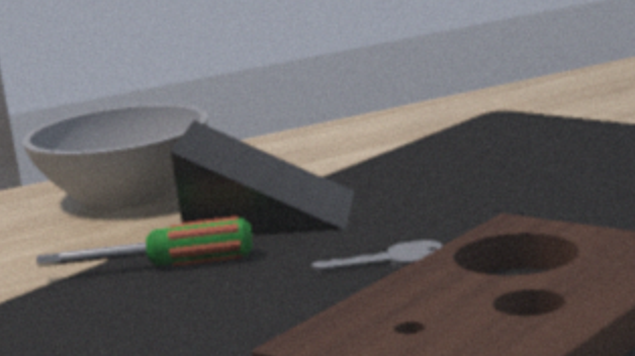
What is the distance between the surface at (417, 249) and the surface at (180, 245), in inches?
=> 4 inches.
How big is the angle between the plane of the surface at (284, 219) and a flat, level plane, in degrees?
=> 90 deg.
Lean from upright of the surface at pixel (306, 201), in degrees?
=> 61 deg.
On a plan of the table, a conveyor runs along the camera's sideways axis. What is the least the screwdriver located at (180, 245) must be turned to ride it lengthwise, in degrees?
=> 4 deg.
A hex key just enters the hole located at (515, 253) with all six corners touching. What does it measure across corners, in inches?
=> 2 inches.
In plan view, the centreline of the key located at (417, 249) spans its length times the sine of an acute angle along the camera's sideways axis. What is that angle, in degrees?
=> 87 deg.
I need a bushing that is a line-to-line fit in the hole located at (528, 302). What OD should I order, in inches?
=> 1 inch.
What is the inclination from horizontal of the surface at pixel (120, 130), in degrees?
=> 62 deg.
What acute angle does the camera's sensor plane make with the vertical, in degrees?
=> 16 deg.
